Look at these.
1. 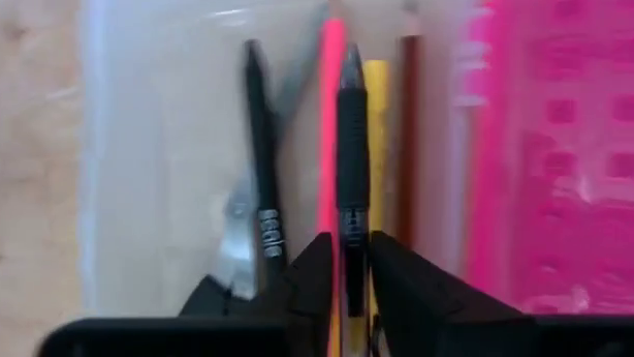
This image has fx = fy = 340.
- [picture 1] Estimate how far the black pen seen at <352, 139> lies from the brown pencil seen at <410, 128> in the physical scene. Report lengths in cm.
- about 3.5 centimeters
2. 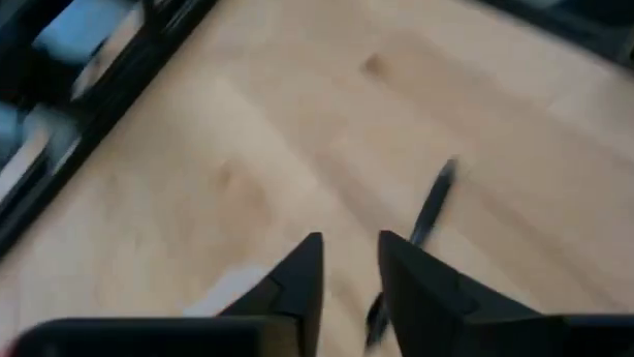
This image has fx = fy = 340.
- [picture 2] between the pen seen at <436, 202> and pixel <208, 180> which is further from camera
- pixel <208, 180>
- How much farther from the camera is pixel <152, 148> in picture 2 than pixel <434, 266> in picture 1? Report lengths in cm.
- 34.0 centimeters
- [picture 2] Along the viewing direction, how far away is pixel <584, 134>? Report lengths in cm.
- about 21.2 centimeters
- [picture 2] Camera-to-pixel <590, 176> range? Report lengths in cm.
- about 20.3 centimeters
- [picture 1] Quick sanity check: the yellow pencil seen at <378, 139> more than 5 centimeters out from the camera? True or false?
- true
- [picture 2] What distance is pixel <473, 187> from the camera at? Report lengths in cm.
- about 23.2 centimeters
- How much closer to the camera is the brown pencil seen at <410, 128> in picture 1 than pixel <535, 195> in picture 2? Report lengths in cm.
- 9.5 centimeters
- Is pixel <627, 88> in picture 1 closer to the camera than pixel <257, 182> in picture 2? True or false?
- true
